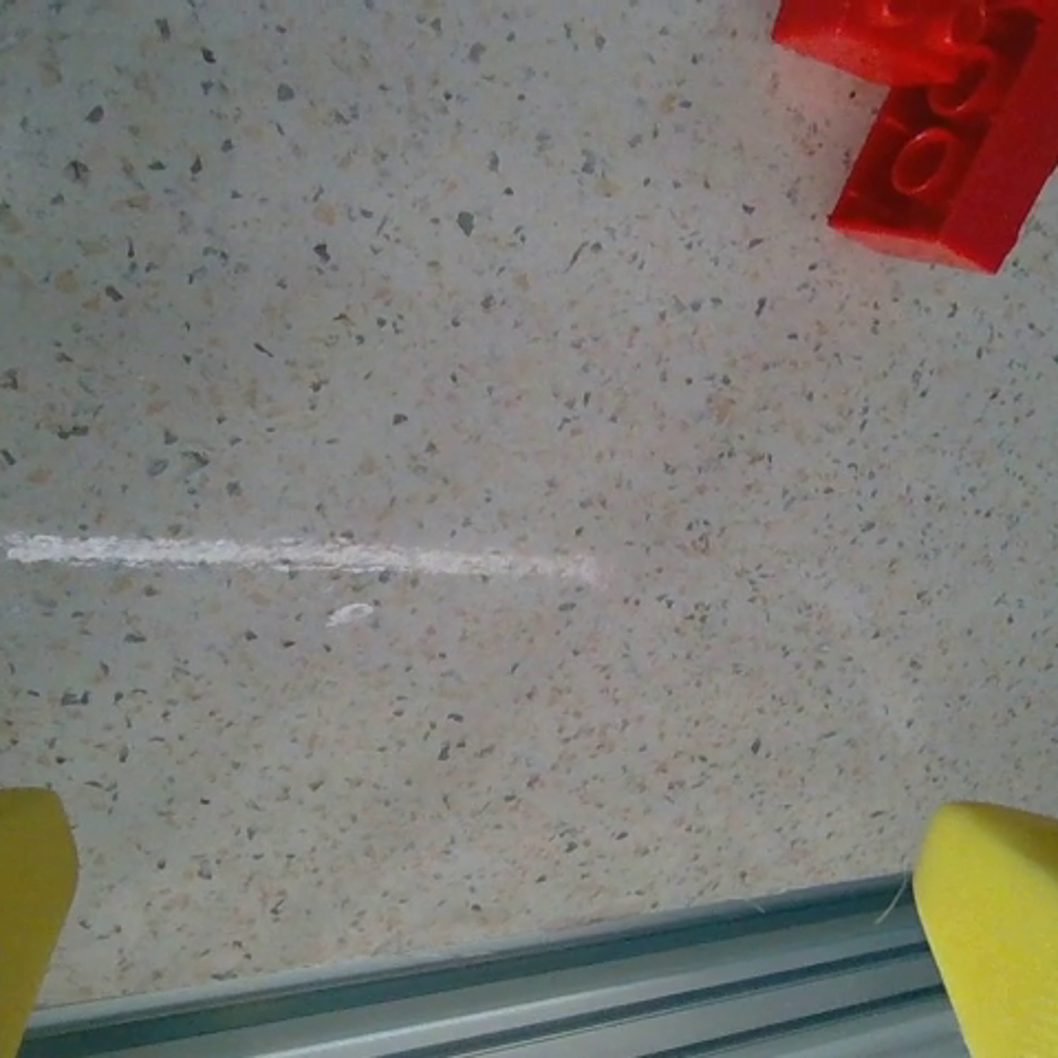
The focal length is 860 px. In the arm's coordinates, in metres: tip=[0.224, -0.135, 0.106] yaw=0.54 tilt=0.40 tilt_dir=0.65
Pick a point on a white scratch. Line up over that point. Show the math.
White scratch: pixel (287, 556)
Where the gripper would land: (312, 512)
Error right in the picture ≈ -0.007 m
Error up in the picture ≈ -0.009 m
Picture right, in the arm's axes = (cos(yaw), sin(yaw)) = (cos(0.54), sin(0.54)) = (0.858, 0.514)
Picture up, in the arm's axes = (-sin(yaw), cos(yaw)) = (-0.514, 0.858)
Move = error right * picture right + error up * picture up = -0.007 * (0.858, 0.514) + (-0.009) * (-0.514, 0.858) = (-0.001, -0.011) m
Target = tip + move = (0.224, -0.135) + (-0.001, -0.011) = (0.223, -0.146) m
Distance to move = sqrt((-0.001)^2 + (-0.011)^2) = 0.011 m
Already lined up (within 0.02 m)? 0.011 < 0.02, so yes
